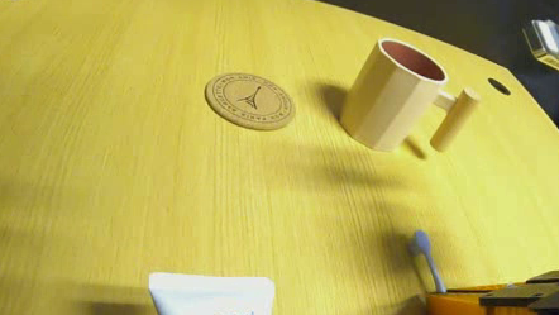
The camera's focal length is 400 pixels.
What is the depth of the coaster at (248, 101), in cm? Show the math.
Real size ≈ 9.2 cm
Edges: (205, 91), (295, 111)
Size in pixels = √((295 - 205)² + (111 - 91)²) = 92 px
Depth = focal length × real size / size in pixels = 400 × 9.2 / 92 = 40.0 cm
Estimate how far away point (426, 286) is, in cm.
29.2
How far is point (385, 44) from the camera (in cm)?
35.7
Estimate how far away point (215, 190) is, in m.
0.303
